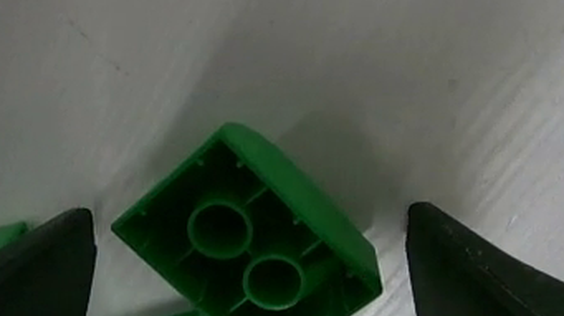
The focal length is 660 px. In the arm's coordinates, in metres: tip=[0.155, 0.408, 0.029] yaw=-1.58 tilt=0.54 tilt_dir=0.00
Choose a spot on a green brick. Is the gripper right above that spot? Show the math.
Green brick: pixel (238, 230)
Going straight down, the gripper lands at: (250, 221)
Gap right in the picture ≈ -0.001 m
Gap up in the picture ≈ 0.005 m
Picture right, in the arm's axes = (cos(yaw), sin(yaw)) = (cos(-1.58), sin(-1.58)) = (-0.009, -1.000)
Picture up, in the arm's axes = (-sin(yaw), cos(yaw)) = (1.000, -0.009)
Move = gap right · picture right + gap up · picture up = -0.001 · (-0.009, -1.000) + 0.005 · (1.000, -0.009) = (0.005, 0.001) m
Goal = tip + move = (0.155, 0.408) + (0.005, 0.001) = (0.160, 0.409) m
Length of the move = √(0.005² + 0.001²) = 0.005 m
Lined up (within 0.02 m)? 0.005 < 0.02, so yes
